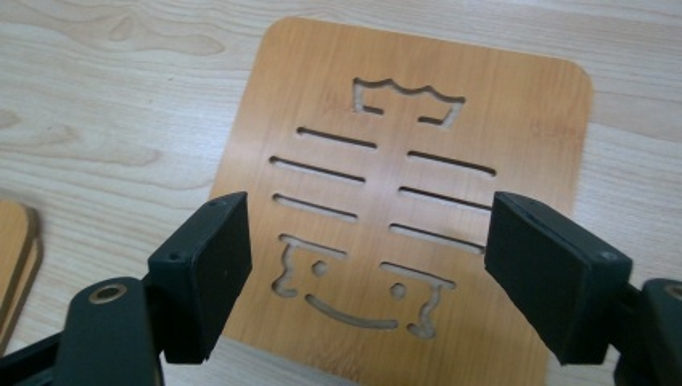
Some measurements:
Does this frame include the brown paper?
no

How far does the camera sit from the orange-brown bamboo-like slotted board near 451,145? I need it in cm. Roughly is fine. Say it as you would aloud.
fourteen centimetres

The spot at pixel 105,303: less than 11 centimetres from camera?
yes

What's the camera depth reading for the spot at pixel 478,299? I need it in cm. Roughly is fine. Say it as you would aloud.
thirteen centimetres

